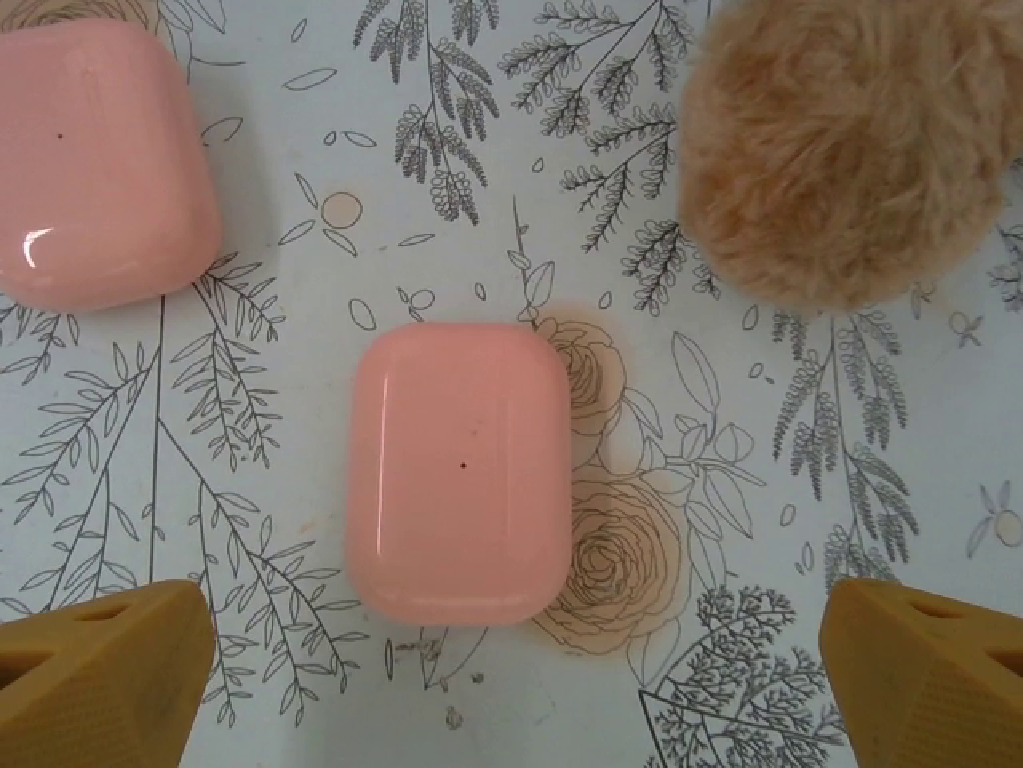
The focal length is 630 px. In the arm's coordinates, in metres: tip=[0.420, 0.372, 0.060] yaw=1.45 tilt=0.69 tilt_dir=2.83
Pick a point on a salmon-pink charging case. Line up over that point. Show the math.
Salmon-pink charging case: pixel (459, 455)
Spot straight below the gripper: (497, 595)
Gap right in the picture ≈ -0.007 m
Gap up in the picture ≈ 0.026 m
Picture right, in the arm's axes = (cos(yaw), sin(yaw)) = (cos(1.45), sin(1.45)) = (0.121, 0.993)
Picture up, in the arm's axes = (-sin(yaw), cos(yaw)) = (-0.993, 0.121)
Move = gap right * picture right + gap up * picture up = -0.007 * (0.121, 0.993) + 0.026 * (-0.993, 0.121) = (-0.027, -0.004) m
Goal = tip + move = (0.420, 0.372) + (-0.027, -0.004) = (0.393, 0.368) m
Distance to move = sqrt((-0.027)^2 + (-0.004)^2) = 0.027 m
Lined up already (within 0.02 m)? 0.027 >= 0.02, so no
